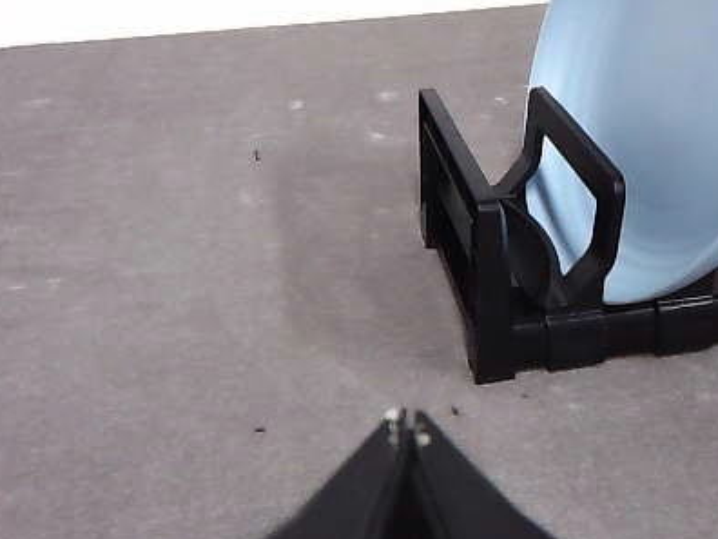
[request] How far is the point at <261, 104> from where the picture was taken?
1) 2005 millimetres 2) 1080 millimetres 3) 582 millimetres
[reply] 3
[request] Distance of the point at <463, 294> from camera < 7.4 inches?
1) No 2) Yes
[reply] 1
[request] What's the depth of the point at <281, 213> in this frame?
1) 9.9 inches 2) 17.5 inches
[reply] 2
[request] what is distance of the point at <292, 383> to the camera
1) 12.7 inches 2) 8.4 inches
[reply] 1
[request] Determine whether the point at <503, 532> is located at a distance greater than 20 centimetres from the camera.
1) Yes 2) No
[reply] 2
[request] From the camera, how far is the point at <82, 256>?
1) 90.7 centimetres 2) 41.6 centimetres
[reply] 2
